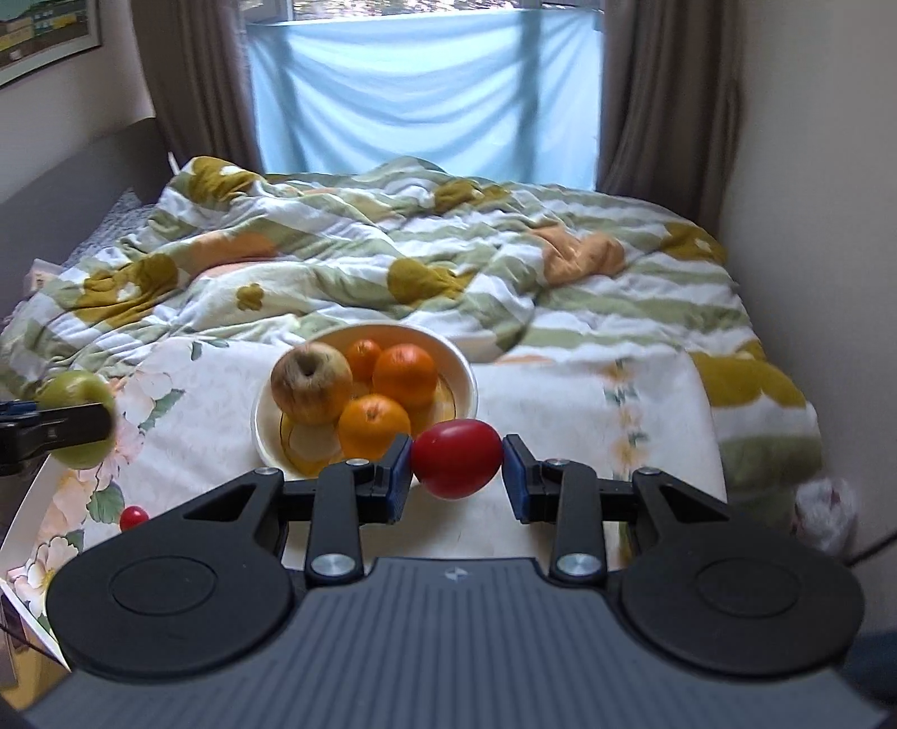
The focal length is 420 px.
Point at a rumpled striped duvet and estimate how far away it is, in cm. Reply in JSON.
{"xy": [393, 253], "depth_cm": 83.5}
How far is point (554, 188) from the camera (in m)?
1.18
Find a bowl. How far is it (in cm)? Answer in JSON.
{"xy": [466, 370], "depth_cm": 35.9}
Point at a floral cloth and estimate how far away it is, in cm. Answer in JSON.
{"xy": [561, 404], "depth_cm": 37.1}
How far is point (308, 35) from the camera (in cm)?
114.1
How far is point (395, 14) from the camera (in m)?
1.10
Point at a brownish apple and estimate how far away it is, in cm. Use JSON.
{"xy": [311, 382], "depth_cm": 31.9}
